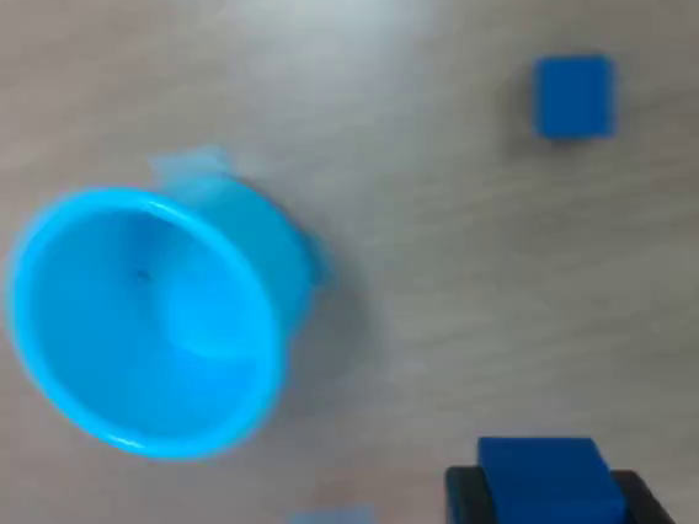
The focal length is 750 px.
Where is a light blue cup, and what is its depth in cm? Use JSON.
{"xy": [147, 324], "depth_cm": 33.5}
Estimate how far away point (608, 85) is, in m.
0.258
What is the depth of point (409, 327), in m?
0.327
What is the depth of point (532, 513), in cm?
14.1
